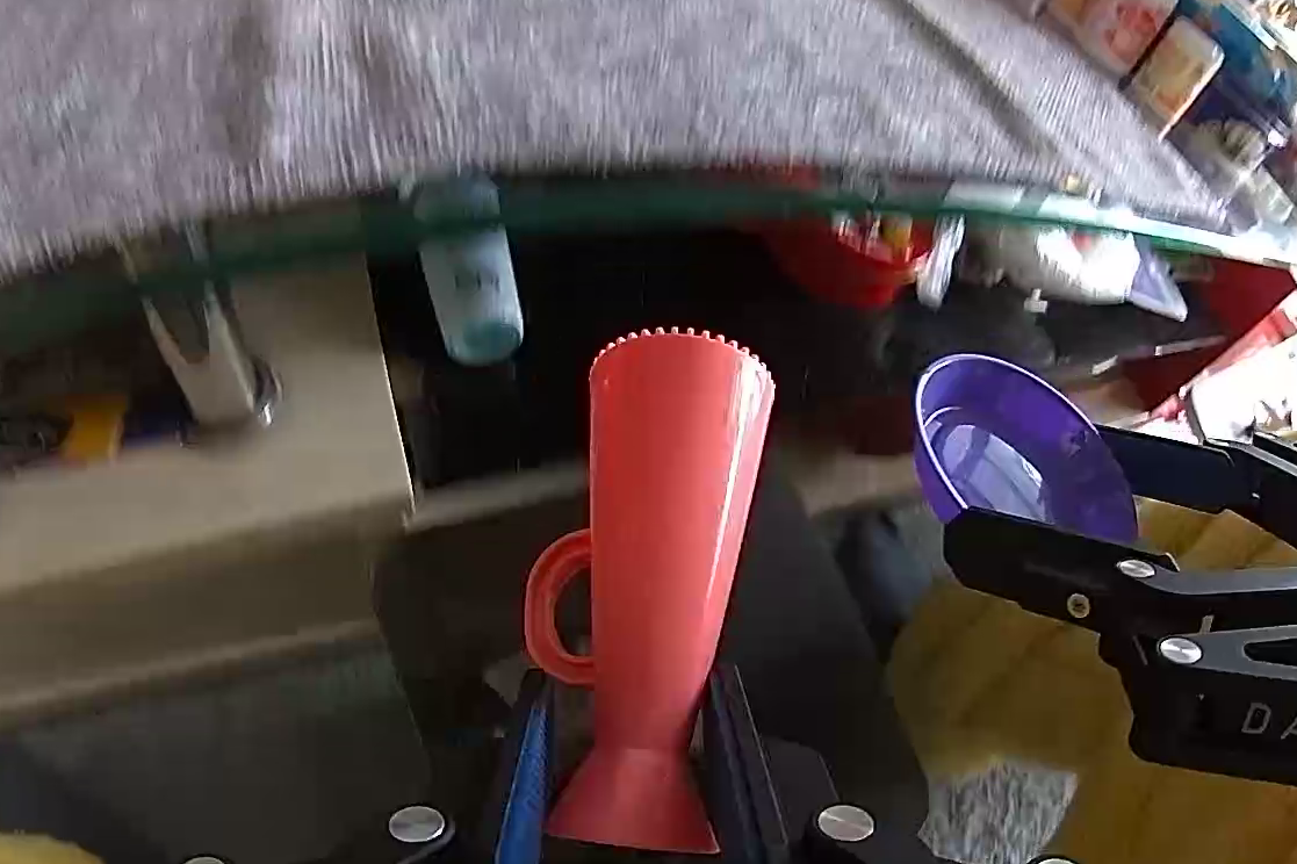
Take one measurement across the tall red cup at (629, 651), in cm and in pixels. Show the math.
True size ~ 8.8 cm
Edge pixels: (605, 844), (671, 331)
Apparent size = sqrt((671 - 605)**2 + (844 - 331)**2) = 517 px
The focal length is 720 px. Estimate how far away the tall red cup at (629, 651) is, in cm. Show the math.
Distance = focal length * true size / apparent size = 720 * 8.8 / 517 = 12.3 cm
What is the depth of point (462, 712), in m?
0.250
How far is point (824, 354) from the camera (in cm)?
39.5
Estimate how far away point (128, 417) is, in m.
0.260
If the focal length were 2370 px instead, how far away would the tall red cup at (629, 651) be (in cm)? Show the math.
Distance = focal length * true size / apparent size = 2370 * 8.8 / 517 = 40.3 cm
